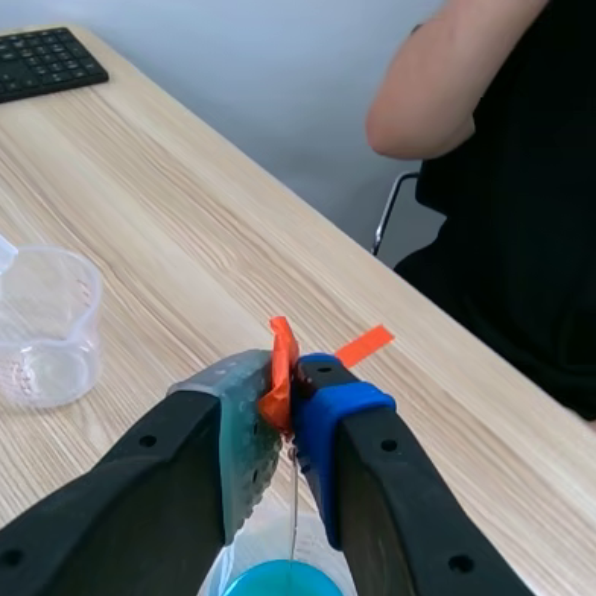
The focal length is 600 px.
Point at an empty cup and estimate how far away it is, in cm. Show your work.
Position in the image: (26, 321)
Endpoints: (7, 397), (42, 247)
Apparent size = sqrt((42 - 7)^2 + (397 - 247)^2) = 154 px
Physical size ≈ 10.7 cm
Distance = focal length * physical size / apparent size = 600 * 10.7 / 154 = 41.7 cm
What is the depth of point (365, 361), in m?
0.511
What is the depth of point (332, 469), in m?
0.106
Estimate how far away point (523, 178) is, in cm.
63.7
